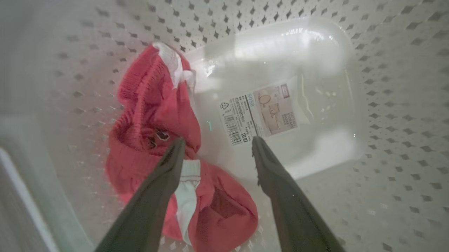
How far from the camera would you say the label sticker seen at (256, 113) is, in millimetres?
218 millimetres

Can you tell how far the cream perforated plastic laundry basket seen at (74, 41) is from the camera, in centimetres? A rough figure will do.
10 centimetres

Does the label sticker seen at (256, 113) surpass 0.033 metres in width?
yes

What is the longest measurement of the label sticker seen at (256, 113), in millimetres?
90 millimetres

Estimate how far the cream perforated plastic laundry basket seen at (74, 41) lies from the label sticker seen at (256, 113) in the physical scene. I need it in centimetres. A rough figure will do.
18 centimetres

